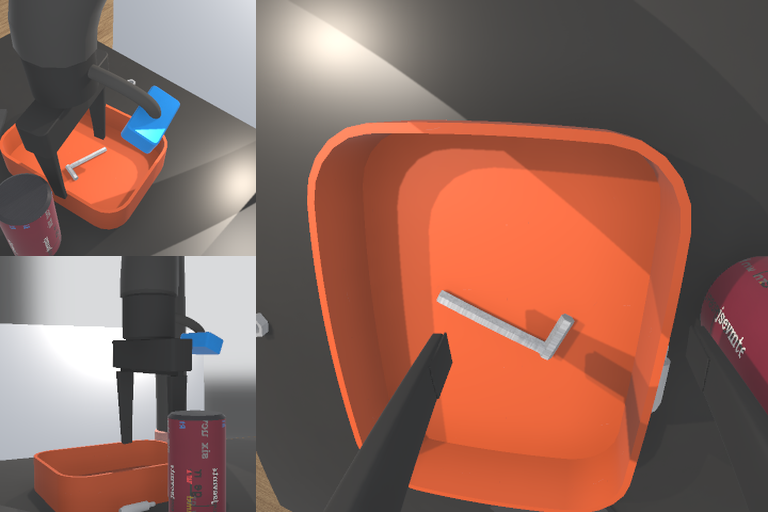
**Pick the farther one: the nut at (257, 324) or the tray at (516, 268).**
nut

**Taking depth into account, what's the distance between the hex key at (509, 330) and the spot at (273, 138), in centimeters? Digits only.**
19

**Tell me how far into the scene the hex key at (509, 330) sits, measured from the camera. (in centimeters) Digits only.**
22

